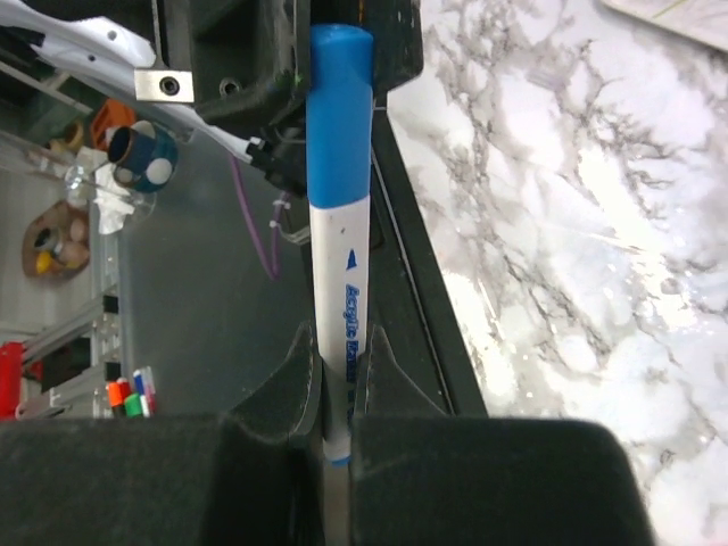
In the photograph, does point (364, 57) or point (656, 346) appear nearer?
point (364, 57)

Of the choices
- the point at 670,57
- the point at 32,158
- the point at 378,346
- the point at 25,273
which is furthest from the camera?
the point at 25,273

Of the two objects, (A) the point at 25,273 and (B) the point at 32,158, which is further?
(A) the point at 25,273

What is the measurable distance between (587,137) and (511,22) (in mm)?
170

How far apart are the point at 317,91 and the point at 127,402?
704mm

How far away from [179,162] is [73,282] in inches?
72.84

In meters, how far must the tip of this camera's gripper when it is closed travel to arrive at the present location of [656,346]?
0.321

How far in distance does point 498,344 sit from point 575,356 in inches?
2.64

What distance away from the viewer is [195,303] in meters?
0.653

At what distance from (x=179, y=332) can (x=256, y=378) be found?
0.174 meters

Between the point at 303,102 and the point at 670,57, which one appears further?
the point at 670,57

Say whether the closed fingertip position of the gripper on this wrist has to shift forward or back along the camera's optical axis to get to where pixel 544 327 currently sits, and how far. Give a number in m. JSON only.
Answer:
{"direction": "forward", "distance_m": 0.256}

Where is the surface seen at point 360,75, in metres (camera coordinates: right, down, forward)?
(-0.001, -0.032, 0.071)

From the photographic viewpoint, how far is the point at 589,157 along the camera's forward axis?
1.363 feet

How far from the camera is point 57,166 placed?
2.183ft

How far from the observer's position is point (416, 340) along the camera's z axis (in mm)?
465

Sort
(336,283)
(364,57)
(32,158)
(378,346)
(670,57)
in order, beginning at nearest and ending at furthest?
1. (364,57)
2. (336,283)
3. (378,346)
4. (670,57)
5. (32,158)

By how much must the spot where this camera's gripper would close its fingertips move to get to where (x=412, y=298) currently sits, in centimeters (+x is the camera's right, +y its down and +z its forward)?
(5.4, 0.5, 33.0)

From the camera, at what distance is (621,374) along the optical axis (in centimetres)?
36.7

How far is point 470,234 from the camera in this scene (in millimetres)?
461

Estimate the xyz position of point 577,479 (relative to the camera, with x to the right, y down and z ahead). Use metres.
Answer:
(0.015, 0.014, 0.031)

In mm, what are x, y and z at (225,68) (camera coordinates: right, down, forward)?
(-38, -55, 118)

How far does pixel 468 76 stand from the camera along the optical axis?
501 mm

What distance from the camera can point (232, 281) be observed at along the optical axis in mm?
621

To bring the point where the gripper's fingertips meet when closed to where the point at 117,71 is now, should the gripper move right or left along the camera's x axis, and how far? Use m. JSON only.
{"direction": "left", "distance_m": 0.202}

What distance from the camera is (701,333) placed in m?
0.345

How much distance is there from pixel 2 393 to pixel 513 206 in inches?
38.85
